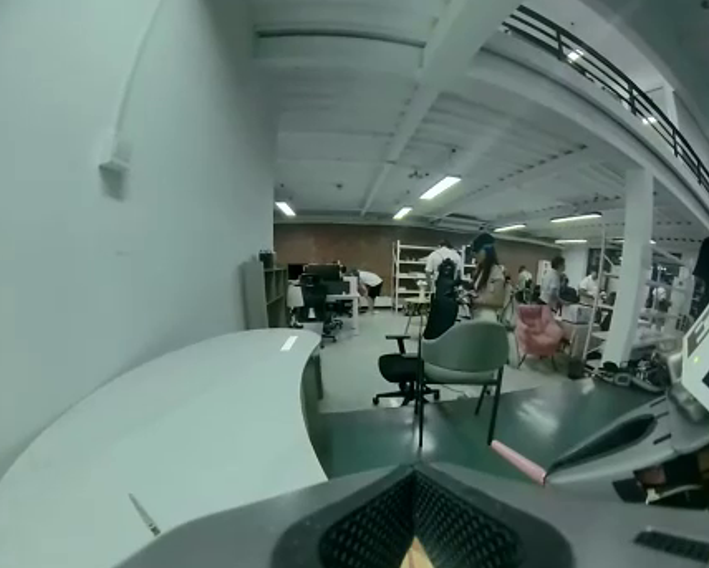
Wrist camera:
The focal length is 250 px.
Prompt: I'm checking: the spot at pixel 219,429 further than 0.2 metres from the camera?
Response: yes

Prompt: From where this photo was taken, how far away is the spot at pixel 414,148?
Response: About 3.10 metres.

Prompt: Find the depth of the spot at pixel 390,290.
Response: Roughly 5.42 metres.

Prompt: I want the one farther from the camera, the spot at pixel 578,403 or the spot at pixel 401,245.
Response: the spot at pixel 401,245

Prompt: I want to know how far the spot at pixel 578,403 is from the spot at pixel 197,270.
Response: Just about 2.74 metres.

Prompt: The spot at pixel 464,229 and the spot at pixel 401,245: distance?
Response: My estimate is 1.47 metres.

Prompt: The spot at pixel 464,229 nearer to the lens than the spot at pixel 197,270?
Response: no

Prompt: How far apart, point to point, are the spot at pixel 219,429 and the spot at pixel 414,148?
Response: Best guess: 3.53 metres.

